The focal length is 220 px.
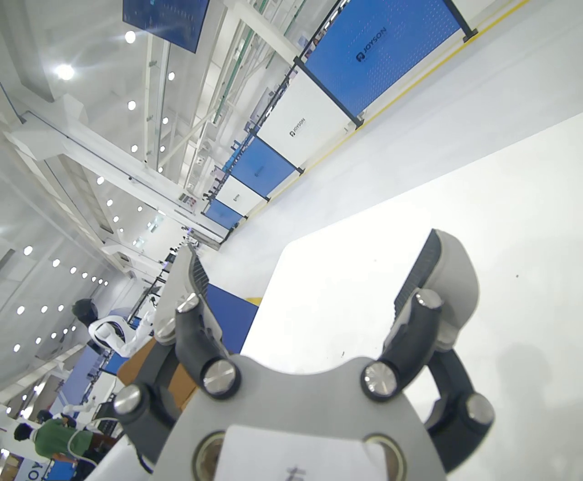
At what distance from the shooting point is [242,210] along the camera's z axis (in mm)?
5754

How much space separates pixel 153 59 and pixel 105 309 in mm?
5827

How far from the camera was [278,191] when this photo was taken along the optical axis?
495.5cm

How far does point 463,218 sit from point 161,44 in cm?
502.2

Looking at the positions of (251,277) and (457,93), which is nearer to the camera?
(457,93)

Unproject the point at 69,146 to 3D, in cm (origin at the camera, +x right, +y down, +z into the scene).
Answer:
(-372.3, -131.6, 326.9)

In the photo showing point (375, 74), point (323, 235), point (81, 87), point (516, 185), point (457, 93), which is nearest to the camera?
point (516, 185)

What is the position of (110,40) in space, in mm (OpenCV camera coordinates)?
(-2849, -2848, 3000)

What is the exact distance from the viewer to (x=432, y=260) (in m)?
0.079

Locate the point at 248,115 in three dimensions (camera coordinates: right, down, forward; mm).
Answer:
(-973, -2287, 4428)

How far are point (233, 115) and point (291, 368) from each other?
16.335 ft

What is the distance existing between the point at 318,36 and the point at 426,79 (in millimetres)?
1293

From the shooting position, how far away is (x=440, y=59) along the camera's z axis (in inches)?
88.69

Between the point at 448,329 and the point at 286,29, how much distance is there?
4341 millimetres

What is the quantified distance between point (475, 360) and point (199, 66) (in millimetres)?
5229

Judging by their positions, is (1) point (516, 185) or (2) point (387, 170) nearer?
(1) point (516, 185)

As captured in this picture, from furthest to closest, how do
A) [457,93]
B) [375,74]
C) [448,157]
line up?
[375,74] > [457,93] > [448,157]

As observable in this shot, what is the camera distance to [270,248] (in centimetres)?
321.3

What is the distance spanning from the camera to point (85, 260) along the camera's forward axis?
5315 millimetres

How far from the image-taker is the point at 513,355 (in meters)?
0.234

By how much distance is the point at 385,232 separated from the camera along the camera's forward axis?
522 mm

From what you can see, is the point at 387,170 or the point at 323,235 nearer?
the point at 323,235

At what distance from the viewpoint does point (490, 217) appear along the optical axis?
34.8cm
